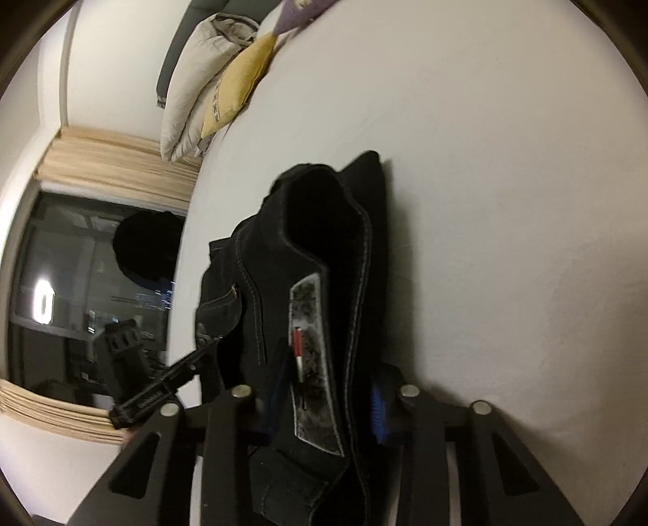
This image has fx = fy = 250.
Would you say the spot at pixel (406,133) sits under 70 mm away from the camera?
No.
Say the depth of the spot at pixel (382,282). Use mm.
About 125 mm.
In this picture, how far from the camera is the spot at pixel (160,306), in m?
About 2.546 m.
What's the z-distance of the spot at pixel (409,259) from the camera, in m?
About 0.124 m.
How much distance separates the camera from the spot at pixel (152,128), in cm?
About 203.2 cm.
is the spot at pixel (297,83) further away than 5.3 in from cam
Yes.
